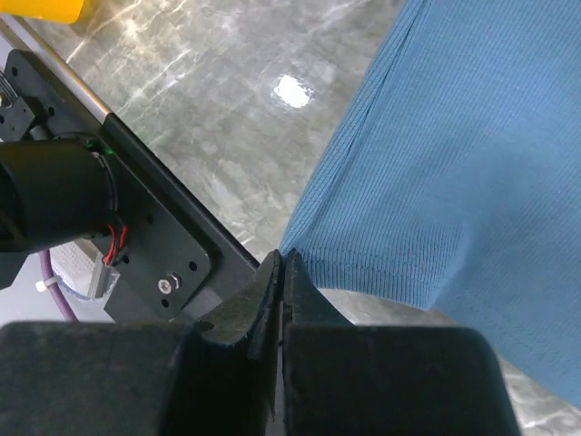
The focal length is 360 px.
- Which of the point at x=95, y=277 and the point at x=219, y=86 is the camera farther from?
= point at x=95, y=277
- Is the separation between the point at x=352, y=246 and the camera under 24cm?
= yes
- Looking from the camera, how much further away is the point at x=19, y=300 than the point at x=369, y=180? Give it in centimeters. Just the number.
= 17
- How much distance separates the camera from the point at x=509, y=100? Give it in centimeters. Just the number.
= 14
- what depth is the point at x=156, y=284 at
Give it in centimeters. Just the number.
= 23
- Next, the distance between the point at x=19, y=300 and the point at x=369, y=180. Give it in centimeters. Just the number.
= 35
- Please give distance of the point at x=156, y=284 from the point at x=219, y=86. Give it in centimeters. Just the number.
= 13
